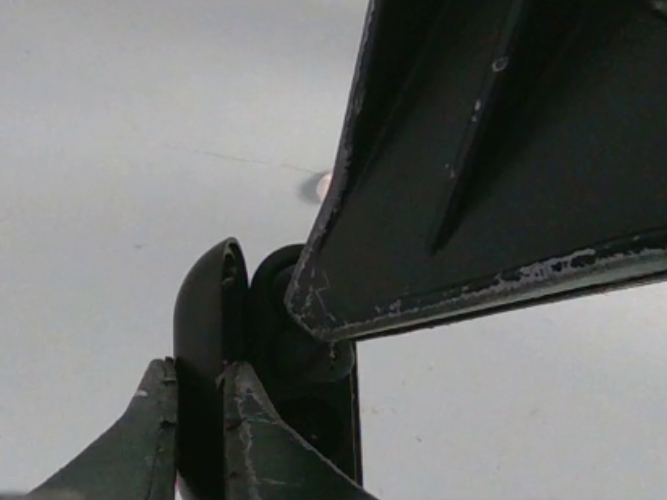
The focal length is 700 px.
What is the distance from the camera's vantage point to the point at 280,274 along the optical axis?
160mm

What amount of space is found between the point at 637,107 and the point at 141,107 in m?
0.37

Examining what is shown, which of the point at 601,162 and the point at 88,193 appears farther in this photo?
the point at 88,193

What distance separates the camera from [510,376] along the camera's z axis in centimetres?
41.6

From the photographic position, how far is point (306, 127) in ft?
1.44

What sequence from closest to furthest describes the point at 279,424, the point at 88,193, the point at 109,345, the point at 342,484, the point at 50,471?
the point at 342,484
the point at 279,424
the point at 50,471
the point at 109,345
the point at 88,193

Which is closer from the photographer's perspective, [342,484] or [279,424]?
[342,484]

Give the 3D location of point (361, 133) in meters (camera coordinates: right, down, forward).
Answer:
(0.004, -0.019, 0.121)

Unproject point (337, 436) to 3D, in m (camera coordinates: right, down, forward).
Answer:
(0.000, 0.041, 0.152)

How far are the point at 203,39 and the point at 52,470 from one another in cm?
27.7

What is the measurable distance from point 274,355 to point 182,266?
0.26 meters

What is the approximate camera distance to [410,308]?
0.12 m

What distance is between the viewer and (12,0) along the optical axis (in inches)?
16.77

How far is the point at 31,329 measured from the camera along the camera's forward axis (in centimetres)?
36.6

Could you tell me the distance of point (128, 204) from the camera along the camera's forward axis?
1.313ft

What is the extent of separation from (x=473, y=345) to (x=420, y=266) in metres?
0.31

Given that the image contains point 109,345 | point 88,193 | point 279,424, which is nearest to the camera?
point 279,424

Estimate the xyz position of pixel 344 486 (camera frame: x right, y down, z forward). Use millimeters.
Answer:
(1, 28, 84)

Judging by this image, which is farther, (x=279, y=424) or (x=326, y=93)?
(x=326, y=93)

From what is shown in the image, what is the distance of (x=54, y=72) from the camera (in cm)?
41.7

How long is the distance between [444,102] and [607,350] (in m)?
0.36

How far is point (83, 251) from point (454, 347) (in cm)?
22.0

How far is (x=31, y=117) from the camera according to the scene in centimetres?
40.5
